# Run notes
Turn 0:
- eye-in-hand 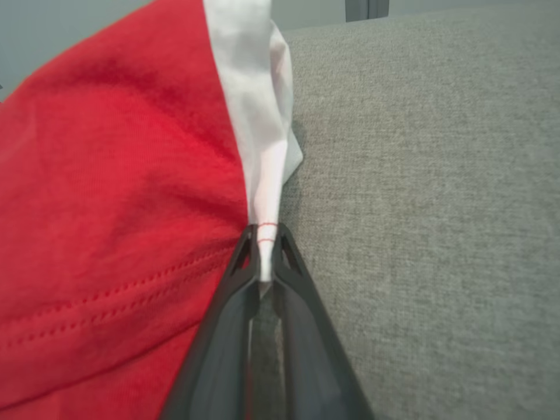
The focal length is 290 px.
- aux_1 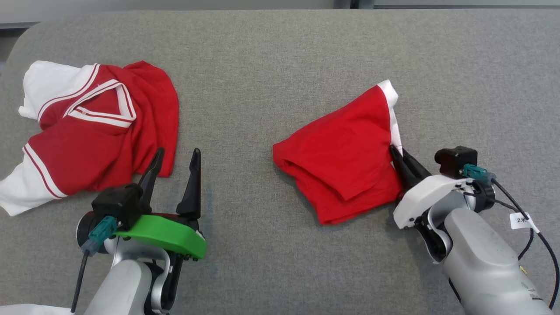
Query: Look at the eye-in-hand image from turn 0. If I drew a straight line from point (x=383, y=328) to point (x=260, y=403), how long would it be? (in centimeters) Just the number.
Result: 3.9
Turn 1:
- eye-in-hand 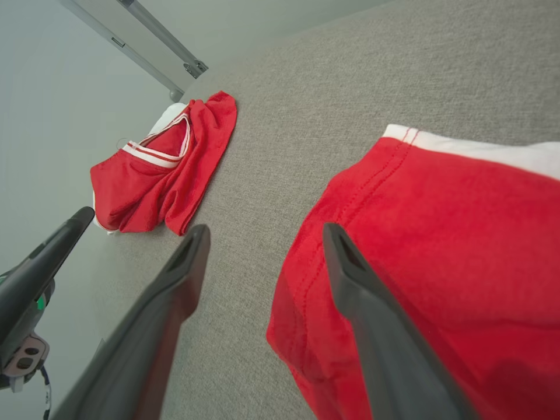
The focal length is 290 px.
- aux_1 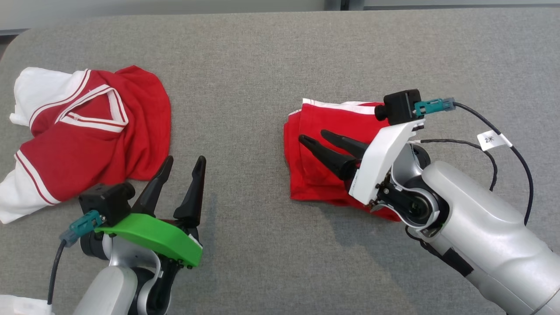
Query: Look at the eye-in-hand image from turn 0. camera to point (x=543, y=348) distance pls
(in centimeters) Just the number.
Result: 7.4
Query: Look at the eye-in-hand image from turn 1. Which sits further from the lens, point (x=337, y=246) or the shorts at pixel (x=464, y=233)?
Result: shorts at pixel (x=464, y=233)
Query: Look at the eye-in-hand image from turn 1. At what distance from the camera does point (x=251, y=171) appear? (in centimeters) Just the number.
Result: 25.7
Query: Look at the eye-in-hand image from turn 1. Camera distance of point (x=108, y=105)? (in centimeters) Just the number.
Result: 69.0
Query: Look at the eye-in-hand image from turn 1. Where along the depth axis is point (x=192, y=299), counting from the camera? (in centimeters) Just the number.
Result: 8.6
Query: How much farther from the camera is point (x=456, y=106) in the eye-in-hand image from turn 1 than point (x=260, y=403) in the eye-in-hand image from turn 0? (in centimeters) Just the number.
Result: 9.4
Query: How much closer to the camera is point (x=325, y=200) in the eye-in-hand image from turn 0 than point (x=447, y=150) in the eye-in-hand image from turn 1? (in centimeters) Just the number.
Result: 5.3
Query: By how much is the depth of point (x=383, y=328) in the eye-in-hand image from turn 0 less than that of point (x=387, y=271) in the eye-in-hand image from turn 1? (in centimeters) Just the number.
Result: 7.8
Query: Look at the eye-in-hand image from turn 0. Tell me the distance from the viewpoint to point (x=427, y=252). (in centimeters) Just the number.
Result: 9.2
